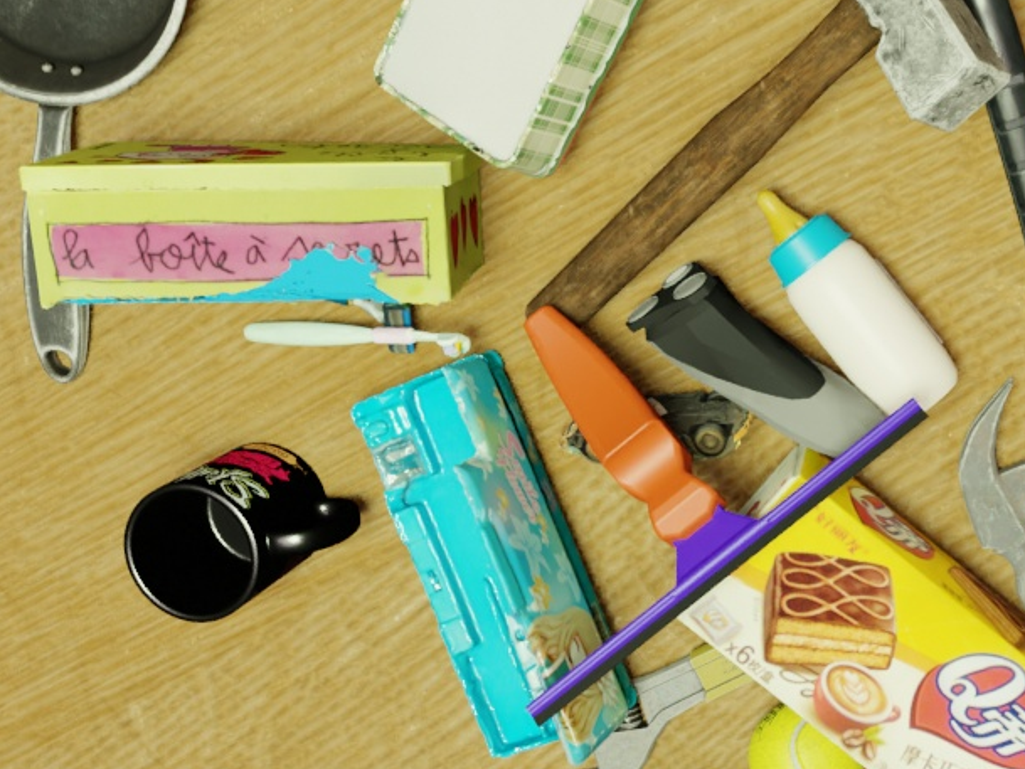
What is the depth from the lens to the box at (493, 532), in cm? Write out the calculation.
Edge pixels: (420, 375), (577, 764)
Physical size parallel to the image plane ≈ 23.4 cm
Apparent size = √((577 - 420)² + (764 - 375)²) = 419 px
Focal length ≈ 1540 px
Depth = focal length × physical size / apparent size = 1540 × 23.4 / 419 = 86.0 cm
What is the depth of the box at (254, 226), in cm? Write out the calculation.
Edge pixels: (26, 226), (482, 220)
Physical size parallel to the image plane ≈ 24.5 cm
Apparent size = √((482 - 26)² + (226 - 220)²) = 456 px
Depth = focal length × physical size / apparent size = 1540 × 24.5 / 456 = 82.7 cm
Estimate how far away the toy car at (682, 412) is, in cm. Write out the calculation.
Edge pixels: (564, 427), (750, 424)
Physical size parallel to the image plane ≈ 10.5 cm
Apparent size = √((750 - 564)² + (427 - 424)²) = 186 px
Depth = focal length × physical size / apparent size = 1540 × 10.5 / 186 = 86.9 cm
